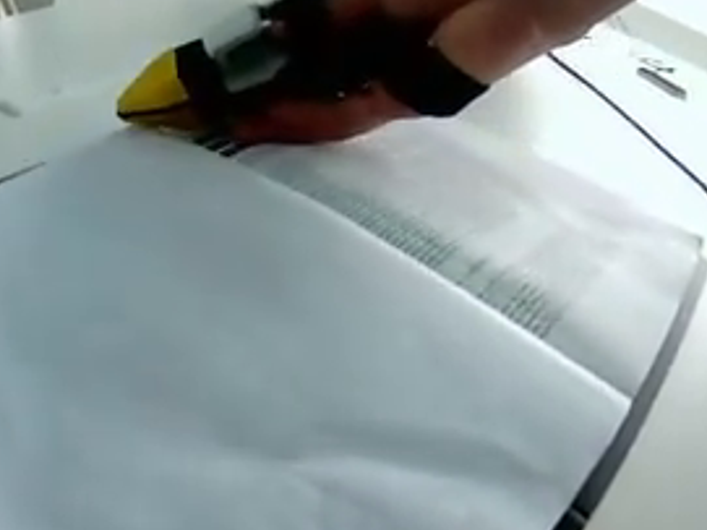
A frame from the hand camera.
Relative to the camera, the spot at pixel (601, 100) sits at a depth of 23 inches.
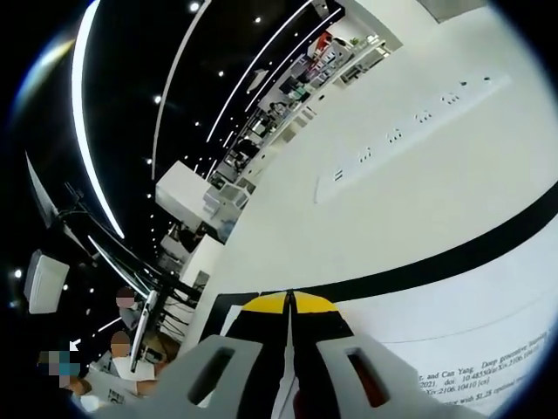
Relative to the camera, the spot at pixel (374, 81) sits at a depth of 13 inches.
